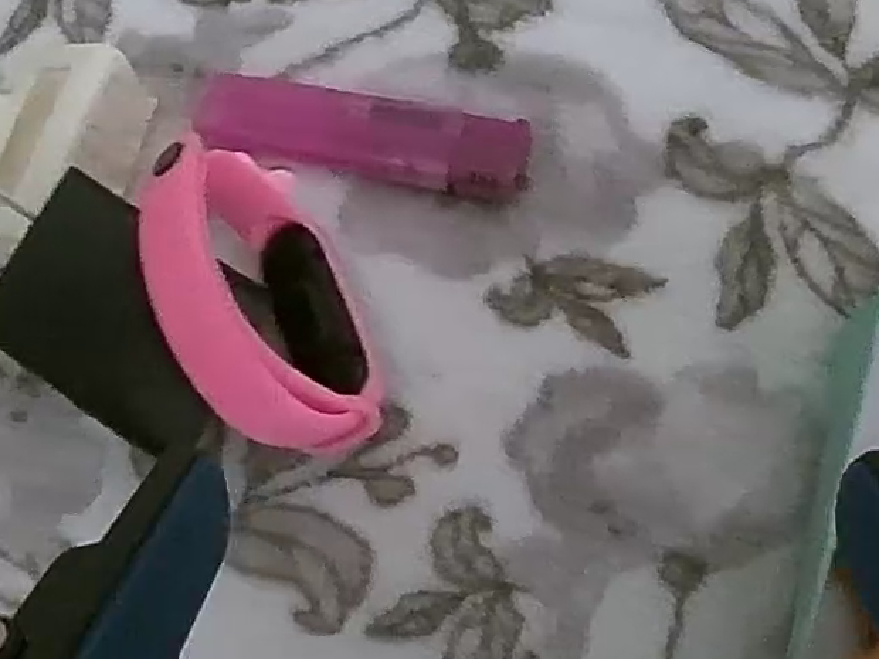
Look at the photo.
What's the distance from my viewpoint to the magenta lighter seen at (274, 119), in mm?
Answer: 203
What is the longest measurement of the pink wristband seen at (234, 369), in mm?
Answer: 66
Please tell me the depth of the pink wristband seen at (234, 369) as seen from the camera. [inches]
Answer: 5.8
